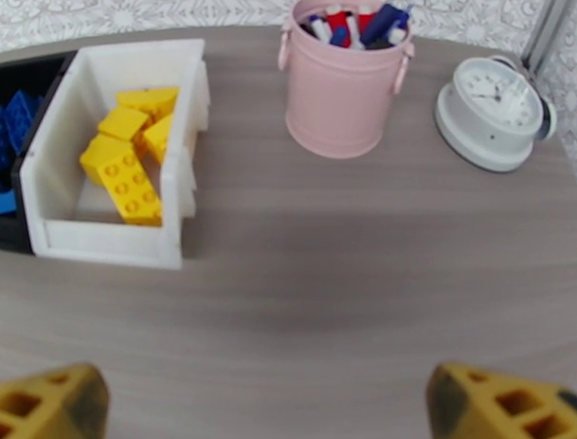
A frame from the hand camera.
**Question:** In this picture, how far from the camera is the surface at x=477, y=374 (inches)? Number only.
**Answer:** 3.3

**Question:** Would the surface at x=275, y=388 be more than 6 inches from the camera in this shot?
**Answer:** yes

**Question:** Quick one: the surface at x=103, y=428 nearer the lens than the surface at x=359, y=219?
**Answer:** yes

**Question:** In the actual world, the surface at x=477, y=374 is how far from the surface at x=320, y=314 (inches)? Number only.
**Answer:** 7.7

**Question:** farther from camera: the surface at x=208, y=74 than the surface at x=321, y=83?
**Answer:** yes

**Question:** Give the 3D distance separating the surface at x=275, y=388 and the surface at x=208, y=74. Report lengths in inches. Number only.
**Answer:** 12.2

**Question:** please estimate depth for the surface at x=320, y=314
Report lengths in inches. Number only.
**Answer:** 10.8

**Question:** If you stretched a string from the surface at x=103, y=428 straight to the surface at x=321, y=83, how long would it be (inches)? Number only.
**Answer:** 10.1

